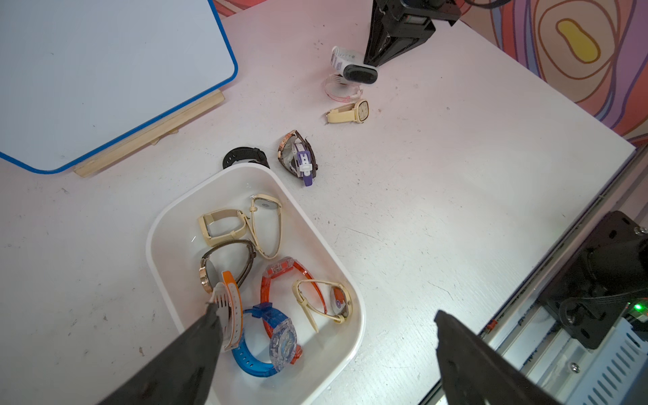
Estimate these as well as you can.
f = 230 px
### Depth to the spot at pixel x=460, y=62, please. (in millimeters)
457 mm

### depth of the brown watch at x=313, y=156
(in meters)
0.345 m

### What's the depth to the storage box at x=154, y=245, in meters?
0.252 m

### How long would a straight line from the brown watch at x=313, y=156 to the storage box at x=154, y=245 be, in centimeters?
22.4 cm

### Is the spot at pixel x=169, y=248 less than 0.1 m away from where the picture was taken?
No

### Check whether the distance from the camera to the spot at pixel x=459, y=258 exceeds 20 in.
No

